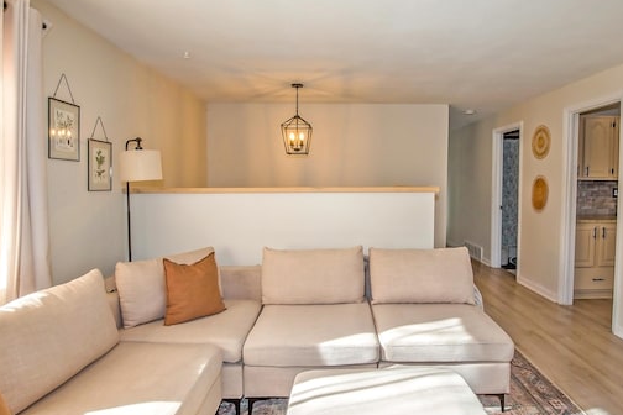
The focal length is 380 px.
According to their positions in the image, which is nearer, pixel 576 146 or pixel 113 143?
pixel 113 143

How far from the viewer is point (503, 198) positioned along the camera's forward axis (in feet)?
19.4

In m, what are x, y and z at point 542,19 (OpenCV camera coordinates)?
(1.45, -1.18, 2.25)

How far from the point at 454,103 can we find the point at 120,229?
409cm

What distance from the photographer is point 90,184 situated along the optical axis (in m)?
2.79

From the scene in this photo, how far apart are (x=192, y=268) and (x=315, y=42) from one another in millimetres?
1834

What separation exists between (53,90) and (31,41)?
40cm

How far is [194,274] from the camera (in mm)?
2508

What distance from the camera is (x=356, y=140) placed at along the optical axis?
504 cm

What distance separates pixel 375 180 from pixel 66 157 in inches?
139

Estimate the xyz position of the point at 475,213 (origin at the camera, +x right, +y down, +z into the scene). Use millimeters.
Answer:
(2823, 92, 6360)

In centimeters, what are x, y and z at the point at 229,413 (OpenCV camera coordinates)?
(-47, 120, 229)

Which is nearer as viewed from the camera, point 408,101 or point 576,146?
point 576,146

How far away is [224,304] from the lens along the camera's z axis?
2.68 meters

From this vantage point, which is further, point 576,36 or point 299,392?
point 576,36

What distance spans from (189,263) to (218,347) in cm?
71

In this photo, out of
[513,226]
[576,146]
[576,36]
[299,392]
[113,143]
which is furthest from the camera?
[513,226]

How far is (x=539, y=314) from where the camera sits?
3.74 meters

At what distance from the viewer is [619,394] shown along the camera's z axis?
7.62 ft

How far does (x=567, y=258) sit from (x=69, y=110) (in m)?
4.73

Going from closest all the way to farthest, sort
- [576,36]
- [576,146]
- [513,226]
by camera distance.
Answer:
1. [576,36]
2. [576,146]
3. [513,226]

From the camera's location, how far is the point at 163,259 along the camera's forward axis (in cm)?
255

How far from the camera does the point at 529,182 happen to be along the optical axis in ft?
15.4
